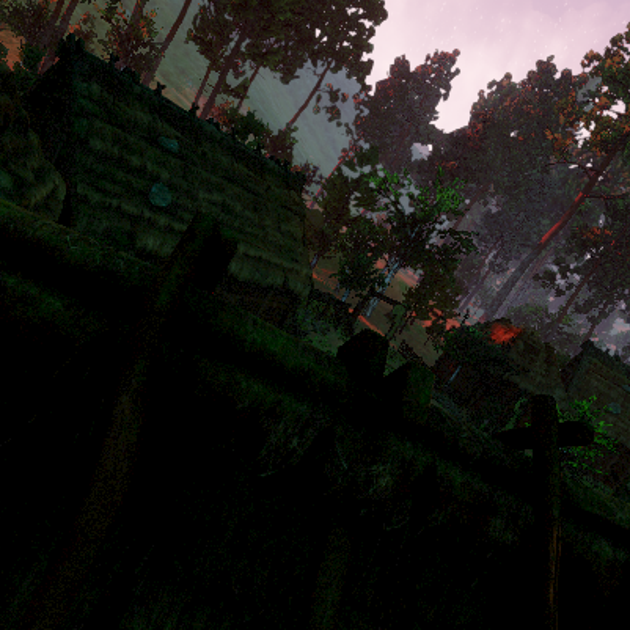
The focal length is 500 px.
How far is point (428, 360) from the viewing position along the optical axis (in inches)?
1770

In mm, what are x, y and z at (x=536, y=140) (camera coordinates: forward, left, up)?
(73496, -32399, 25710)

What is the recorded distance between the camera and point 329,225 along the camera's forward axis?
50814 mm

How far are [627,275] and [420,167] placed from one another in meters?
31.9

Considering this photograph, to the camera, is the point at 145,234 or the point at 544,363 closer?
the point at 145,234

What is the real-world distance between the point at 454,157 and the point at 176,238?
57811 mm

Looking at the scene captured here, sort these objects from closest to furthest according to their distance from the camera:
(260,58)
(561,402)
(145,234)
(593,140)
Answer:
(145,234), (561,402), (260,58), (593,140)

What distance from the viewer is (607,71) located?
201 feet

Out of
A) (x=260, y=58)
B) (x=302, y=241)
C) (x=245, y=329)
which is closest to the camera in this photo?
(x=245, y=329)

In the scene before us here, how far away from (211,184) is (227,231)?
63.5 feet

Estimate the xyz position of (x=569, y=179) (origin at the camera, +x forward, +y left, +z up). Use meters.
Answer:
(78.58, -39.79, 21.32)

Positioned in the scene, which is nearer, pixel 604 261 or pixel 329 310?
pixel 329 310

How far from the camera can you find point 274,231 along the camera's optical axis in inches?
916

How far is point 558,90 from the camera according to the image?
71700mm

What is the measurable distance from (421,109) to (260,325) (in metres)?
84.4

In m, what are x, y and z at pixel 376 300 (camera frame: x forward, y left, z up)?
(45.96, -5.56, 1.39)

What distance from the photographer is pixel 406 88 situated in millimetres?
70217

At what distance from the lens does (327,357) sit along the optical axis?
2841 mm

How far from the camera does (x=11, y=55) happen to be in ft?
155

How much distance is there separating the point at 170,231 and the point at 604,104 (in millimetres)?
67947

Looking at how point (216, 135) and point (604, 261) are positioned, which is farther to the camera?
point (604, 261)

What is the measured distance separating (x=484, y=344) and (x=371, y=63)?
45.3 metres

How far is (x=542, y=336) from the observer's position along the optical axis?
72.1 meters
